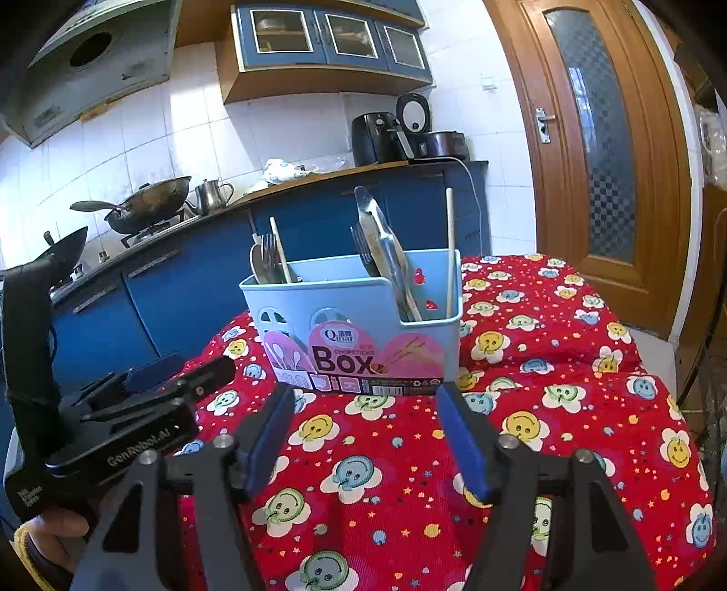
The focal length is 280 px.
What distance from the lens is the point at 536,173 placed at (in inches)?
40.85

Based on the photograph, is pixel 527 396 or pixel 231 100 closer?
pixel 527 396

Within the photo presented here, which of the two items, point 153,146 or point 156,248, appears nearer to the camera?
point 156,248

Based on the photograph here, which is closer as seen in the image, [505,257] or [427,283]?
[427,283]

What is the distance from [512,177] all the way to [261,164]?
123.6 centimetres

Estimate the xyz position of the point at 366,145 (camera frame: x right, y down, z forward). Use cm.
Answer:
(1.1, -76.7, 108.7)

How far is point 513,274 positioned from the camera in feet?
1.281

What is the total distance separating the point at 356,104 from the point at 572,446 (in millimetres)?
1692

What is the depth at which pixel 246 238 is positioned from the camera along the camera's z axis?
0.670m

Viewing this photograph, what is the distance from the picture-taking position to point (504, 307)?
31.2 centimetres

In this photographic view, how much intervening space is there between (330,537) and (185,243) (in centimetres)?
68.5

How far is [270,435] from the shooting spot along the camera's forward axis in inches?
3.29

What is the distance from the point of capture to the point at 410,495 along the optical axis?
5.69 inches

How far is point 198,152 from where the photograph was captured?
87.4 centimetres

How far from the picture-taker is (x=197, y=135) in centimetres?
84.4

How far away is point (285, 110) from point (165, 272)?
1012 mm

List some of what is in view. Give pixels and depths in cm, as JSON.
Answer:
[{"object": "pale blue plastic utensil box", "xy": [355, 314], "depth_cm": 20.5}]

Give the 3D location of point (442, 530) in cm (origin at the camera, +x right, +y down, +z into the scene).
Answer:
(4.4, 12.1, 11.8)
